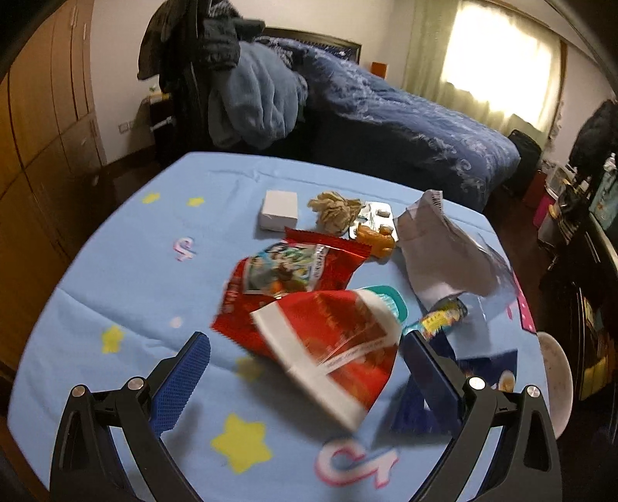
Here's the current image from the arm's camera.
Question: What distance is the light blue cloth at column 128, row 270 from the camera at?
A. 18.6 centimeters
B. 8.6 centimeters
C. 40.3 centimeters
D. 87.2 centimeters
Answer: A.

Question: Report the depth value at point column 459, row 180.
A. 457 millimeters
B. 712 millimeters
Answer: A.

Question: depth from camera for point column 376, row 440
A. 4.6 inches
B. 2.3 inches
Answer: A.

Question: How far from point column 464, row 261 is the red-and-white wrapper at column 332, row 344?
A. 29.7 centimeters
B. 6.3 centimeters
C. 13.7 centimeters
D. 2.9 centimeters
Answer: C.

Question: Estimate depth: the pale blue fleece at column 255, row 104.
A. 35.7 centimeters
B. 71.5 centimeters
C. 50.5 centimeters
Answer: C.

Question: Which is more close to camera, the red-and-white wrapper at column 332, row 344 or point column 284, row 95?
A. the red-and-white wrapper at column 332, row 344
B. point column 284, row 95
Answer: A.

